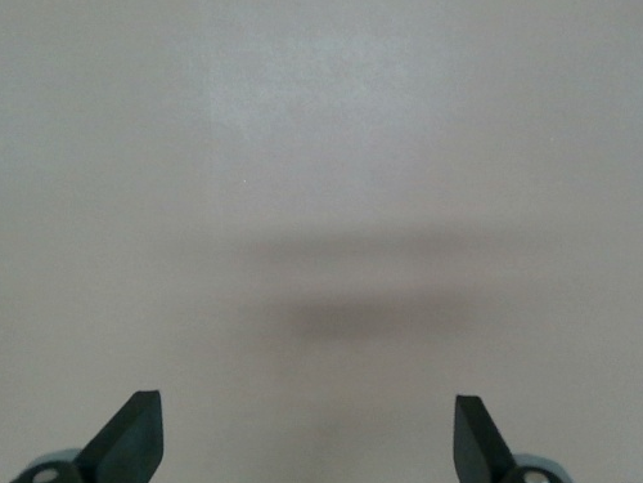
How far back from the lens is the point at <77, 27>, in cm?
The camera is 50.9 centimeters from the point at <77, 27>.

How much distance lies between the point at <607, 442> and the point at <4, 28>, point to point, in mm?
approx 799 millimeters

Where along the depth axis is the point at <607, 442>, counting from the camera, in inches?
22.4 inches from the camera.

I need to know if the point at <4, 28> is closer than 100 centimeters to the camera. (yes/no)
yes

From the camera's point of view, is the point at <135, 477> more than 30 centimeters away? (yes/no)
no

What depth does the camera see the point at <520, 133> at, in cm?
50.8 centimeters.

